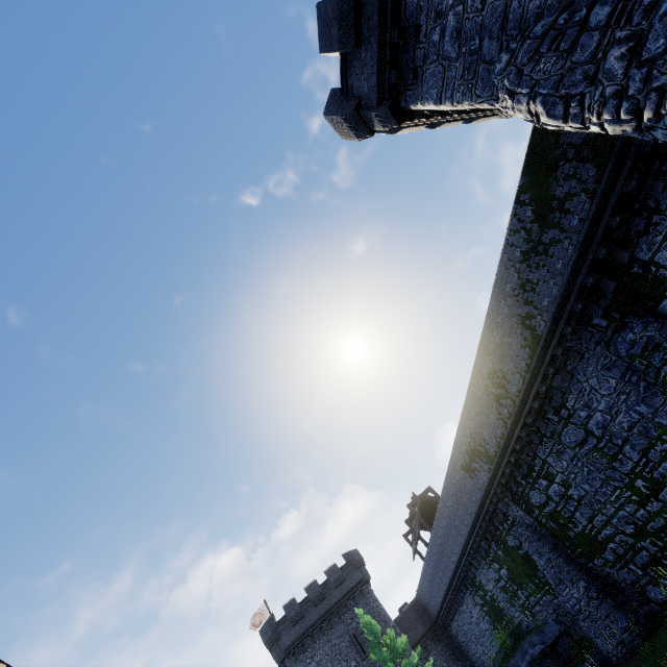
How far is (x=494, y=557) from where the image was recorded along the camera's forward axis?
21938mm

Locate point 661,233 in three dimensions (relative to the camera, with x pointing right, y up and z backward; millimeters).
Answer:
(9344, 2837, -9508)

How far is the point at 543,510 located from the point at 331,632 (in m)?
26.8

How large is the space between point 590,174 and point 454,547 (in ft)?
83.2

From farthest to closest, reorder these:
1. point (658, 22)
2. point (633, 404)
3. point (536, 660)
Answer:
point (536, 660) → point (633, 404) → point (658, 22)

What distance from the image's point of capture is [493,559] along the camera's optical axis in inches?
871

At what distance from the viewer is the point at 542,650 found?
16.3 metres

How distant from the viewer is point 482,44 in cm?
863

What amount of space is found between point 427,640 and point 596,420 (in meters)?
33.8

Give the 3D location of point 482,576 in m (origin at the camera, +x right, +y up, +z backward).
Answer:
(10.73, -17.58, -24.09)

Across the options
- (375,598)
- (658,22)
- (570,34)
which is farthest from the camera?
(375,598)

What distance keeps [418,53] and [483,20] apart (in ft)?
7.07

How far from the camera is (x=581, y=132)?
9.73m

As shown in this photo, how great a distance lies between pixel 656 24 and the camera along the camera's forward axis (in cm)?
578

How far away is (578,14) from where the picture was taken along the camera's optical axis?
6.75 meters

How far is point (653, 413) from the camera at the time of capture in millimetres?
11336

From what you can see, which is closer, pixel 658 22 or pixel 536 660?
pixel 658 22

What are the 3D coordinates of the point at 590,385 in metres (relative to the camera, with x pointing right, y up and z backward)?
(9.80, -1.97, -12.72)

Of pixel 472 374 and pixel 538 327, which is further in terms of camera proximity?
pixel 472 374

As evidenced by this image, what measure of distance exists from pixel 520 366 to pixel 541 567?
11482 millimetres

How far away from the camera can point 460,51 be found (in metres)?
9.13

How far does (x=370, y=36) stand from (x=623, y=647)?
25539mm

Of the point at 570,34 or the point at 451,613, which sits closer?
the point at 570,34
